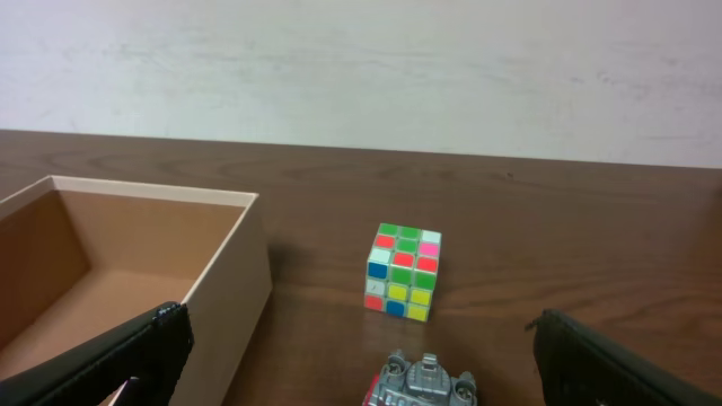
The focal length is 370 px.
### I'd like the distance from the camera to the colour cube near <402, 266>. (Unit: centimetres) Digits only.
28.3

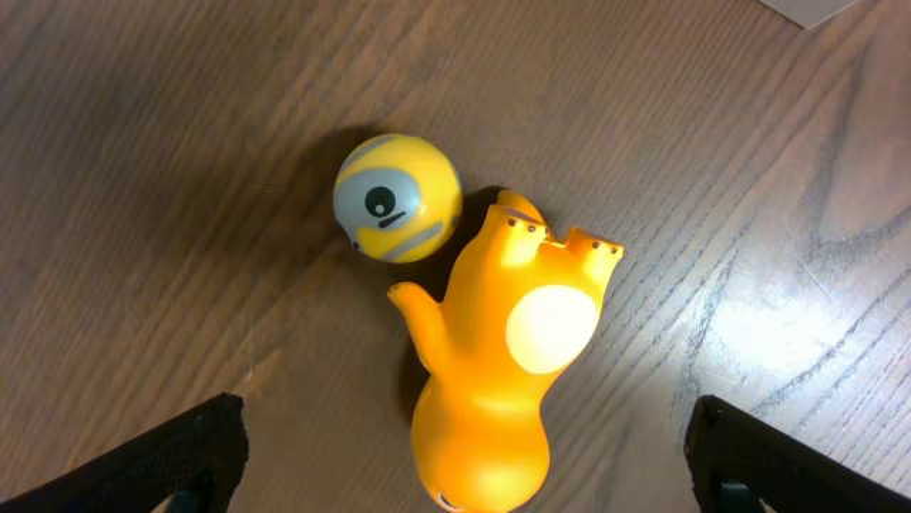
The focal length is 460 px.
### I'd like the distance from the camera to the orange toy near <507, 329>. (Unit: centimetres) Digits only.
17.8

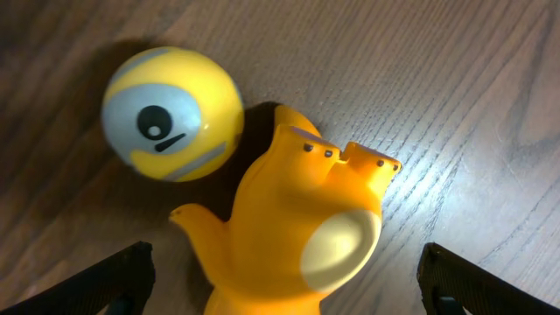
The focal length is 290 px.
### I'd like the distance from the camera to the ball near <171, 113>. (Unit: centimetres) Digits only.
10.4

